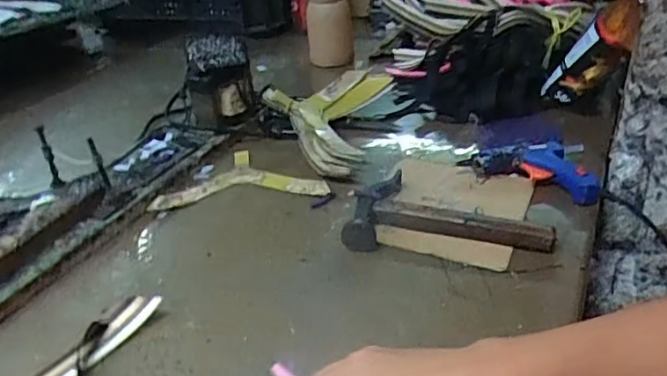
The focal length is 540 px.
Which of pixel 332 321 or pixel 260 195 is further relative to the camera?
pixel 260 195

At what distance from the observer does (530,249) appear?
0.501m

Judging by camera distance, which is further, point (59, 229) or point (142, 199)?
point (142, 199)

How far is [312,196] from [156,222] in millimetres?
173

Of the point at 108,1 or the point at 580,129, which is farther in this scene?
the point at 108,1

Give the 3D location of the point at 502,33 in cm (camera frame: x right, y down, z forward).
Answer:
(24.2, -22.2, 78.4)

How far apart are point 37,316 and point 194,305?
0.471 ft

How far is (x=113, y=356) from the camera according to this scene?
43.1cm

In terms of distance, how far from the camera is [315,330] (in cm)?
45.3

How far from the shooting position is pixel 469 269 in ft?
1.614

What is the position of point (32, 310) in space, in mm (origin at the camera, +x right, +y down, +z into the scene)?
(-271, 110, 486)

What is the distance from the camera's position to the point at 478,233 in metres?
0.516

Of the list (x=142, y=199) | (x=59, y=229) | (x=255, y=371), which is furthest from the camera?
(x=142, y=199)

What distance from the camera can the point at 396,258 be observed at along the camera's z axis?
0.509 m

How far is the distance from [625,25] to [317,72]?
0.485 meters

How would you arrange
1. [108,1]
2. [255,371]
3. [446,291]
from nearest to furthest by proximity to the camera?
[255,371] < [446,291] < [108,1]

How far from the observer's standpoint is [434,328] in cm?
44.3

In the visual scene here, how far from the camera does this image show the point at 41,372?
425mm

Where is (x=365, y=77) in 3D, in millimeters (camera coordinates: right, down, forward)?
(47, -160, 793)

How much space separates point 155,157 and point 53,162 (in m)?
0.123

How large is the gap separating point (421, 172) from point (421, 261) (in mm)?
160

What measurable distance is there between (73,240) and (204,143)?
0.718 ft

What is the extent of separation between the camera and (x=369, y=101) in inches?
31.01
